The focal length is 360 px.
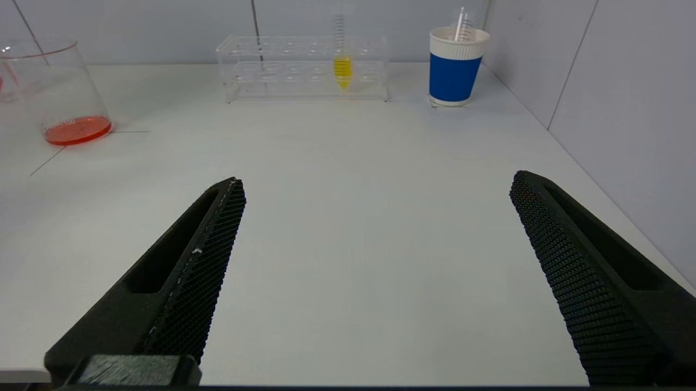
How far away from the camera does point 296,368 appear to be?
213mm

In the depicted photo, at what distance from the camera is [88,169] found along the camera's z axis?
0.382 meters

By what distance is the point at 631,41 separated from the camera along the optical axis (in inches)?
12.40

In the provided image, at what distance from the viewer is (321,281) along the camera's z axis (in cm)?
26.5

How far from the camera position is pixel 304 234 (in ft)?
0.995

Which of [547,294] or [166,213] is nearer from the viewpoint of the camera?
[547,294]

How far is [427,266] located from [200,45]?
0.594 meters

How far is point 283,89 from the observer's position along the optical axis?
52.6 cm

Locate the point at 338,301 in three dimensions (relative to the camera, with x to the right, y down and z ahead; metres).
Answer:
(-0.009, 0.072, 0.251)

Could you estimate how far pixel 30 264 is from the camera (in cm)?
27.7

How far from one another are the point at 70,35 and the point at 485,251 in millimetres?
773

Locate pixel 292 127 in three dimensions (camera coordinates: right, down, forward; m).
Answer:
(-0.074, -0.093, 0.454)

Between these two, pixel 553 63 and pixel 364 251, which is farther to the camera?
pixel 553 63

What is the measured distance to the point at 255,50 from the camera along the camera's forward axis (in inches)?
24.36

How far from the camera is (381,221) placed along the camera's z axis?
1.035 feet

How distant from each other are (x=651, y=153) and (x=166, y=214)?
0.427m

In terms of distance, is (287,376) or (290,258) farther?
(290,258)

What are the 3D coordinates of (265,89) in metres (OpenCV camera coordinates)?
(-0.127, -0.165, 0.527)

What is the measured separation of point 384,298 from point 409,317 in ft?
0.072

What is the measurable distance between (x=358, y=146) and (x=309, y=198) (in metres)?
0.109

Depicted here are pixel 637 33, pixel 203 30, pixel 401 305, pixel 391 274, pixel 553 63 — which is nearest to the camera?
pixel 401 305

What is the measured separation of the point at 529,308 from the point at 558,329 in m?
0.021

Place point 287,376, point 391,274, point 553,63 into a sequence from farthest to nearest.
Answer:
point 553,63 > point 391,274 > point 287,376
